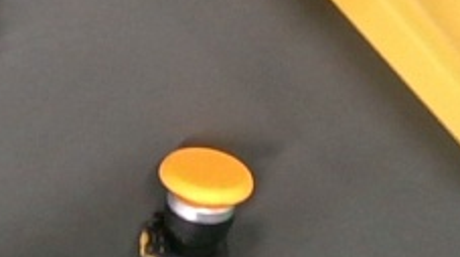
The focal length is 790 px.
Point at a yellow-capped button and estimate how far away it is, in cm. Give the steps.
Location: (205, 175)
Edges: (159, 178), (252, 178)
Size in pixels = 252 - 159 = 93 px
Physical size ~ 3.9 cm
Depth = focal length * physical size / size in pixels = 790 * 3.9 / 93 = 33.1 cm
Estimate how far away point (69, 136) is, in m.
0.33
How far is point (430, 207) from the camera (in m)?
0.36
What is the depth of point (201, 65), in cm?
32.6
